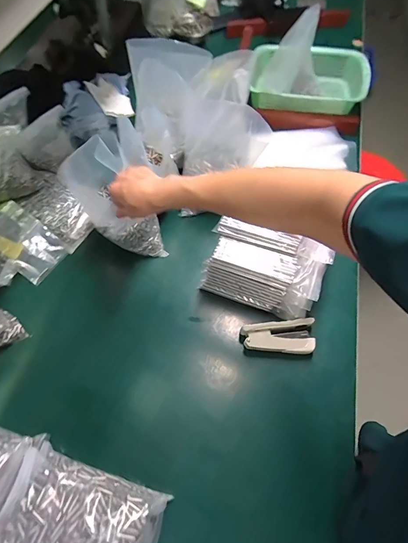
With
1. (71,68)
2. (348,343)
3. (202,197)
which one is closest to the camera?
(202,197)

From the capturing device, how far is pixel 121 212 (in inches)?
19.43

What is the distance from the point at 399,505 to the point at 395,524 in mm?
14

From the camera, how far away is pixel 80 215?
68.3 cm

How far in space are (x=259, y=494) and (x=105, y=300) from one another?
0.47m

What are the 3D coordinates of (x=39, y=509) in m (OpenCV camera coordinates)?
(-0.201, 0.291, 0.403)

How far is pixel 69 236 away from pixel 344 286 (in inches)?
20.82

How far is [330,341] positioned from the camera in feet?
1.89

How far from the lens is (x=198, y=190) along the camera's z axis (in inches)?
15.29

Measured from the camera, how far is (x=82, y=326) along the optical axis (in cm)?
71.0

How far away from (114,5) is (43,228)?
1017 mm

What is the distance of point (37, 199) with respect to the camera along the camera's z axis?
0.69 meters

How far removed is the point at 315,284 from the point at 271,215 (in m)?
0.24

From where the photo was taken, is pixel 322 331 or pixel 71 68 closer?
pixel 322 331

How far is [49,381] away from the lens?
0.63m

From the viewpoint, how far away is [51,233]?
66.5cm

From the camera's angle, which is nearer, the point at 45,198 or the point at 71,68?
the point at 45,198

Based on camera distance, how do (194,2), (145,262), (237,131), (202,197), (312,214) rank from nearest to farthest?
(312,214), (202,197), (237,131), (145,262), (194,2)

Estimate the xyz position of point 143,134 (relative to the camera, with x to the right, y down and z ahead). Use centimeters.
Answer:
(-11.4, -25.9, 62.2)

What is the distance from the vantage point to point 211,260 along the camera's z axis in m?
0.57

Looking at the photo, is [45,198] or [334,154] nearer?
[45,198]

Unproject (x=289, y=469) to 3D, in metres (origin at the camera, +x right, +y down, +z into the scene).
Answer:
(0.124, 0.288, 0.501)

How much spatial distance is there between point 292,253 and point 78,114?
63.7 centimetres
